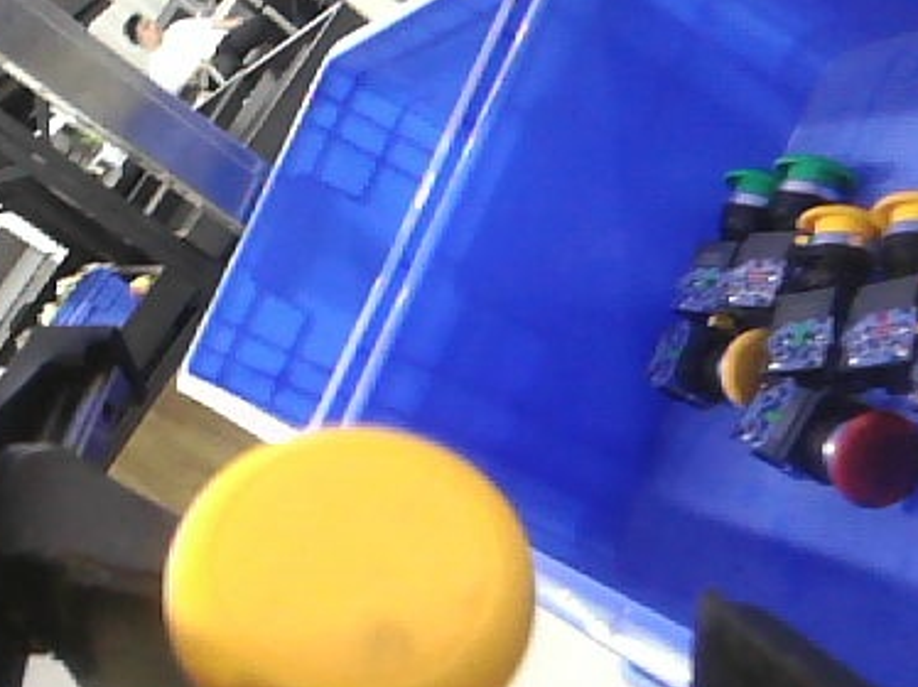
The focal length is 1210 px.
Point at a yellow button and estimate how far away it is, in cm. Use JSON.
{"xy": [352, 570], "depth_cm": 12.2}
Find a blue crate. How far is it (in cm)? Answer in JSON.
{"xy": [396, 99], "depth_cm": 102.6}
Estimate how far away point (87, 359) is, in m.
0.229
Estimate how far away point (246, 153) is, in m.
1.059
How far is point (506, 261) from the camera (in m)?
0.600
